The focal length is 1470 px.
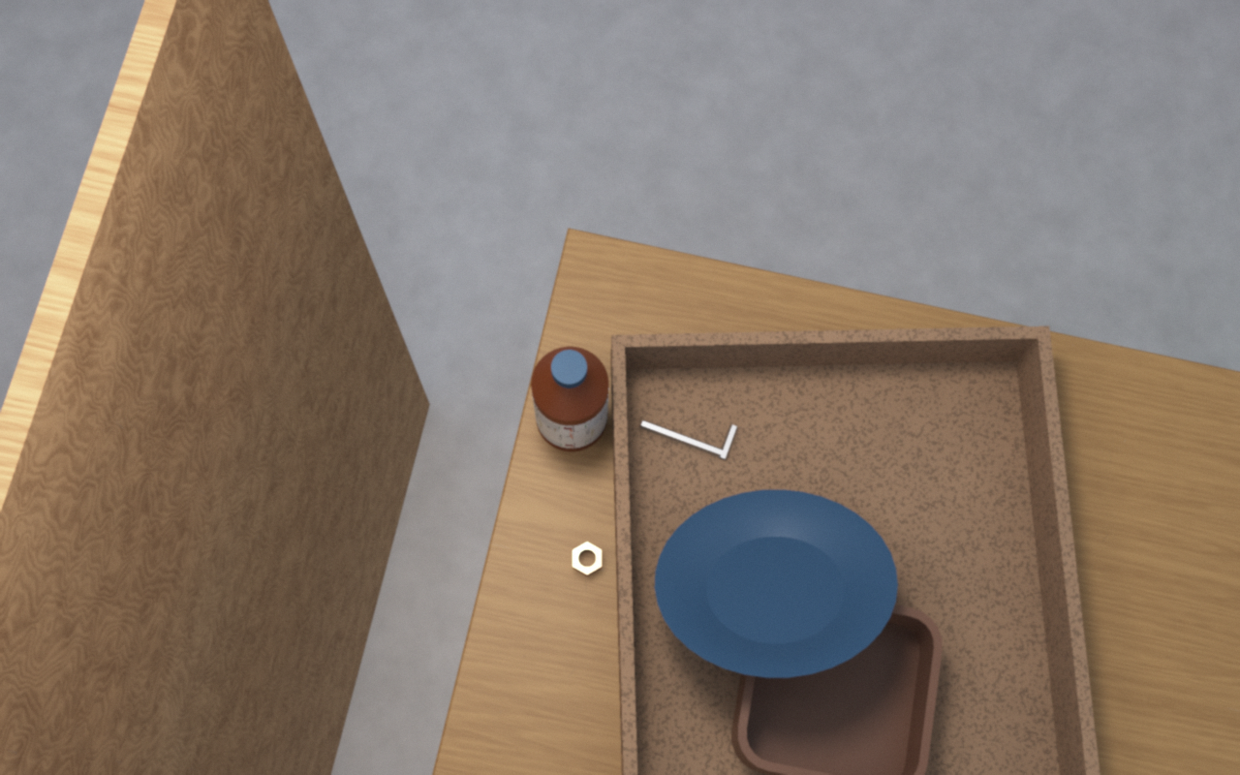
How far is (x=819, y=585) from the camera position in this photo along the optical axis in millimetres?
1278

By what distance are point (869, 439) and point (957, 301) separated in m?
1.052

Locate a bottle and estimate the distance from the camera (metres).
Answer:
(571, 398), 1.254 metres

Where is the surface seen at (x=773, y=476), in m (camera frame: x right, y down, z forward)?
(0.143, 0.083, 1.375)

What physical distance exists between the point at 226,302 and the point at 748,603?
50.8 centimetres

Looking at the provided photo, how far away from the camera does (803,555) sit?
1305 mm

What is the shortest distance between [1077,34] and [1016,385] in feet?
4.336

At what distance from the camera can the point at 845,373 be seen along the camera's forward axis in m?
1.404

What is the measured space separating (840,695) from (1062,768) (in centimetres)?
20.3

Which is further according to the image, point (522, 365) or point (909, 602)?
point (522, 365)

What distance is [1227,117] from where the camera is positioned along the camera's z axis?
97.37 inches

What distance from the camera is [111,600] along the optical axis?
1.097 m

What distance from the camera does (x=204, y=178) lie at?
1100 millimetres

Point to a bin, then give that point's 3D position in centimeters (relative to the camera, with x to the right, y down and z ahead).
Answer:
(848, 709), at (20.4, 28.8, 131.5)

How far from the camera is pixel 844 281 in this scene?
7.808ft

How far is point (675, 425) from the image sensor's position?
1.387m

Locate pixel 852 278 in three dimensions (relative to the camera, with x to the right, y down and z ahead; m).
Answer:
(0.377, -0.176, 2.382)

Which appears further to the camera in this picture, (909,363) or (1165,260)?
(1165,260)

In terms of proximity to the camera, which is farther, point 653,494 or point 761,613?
point 653,494
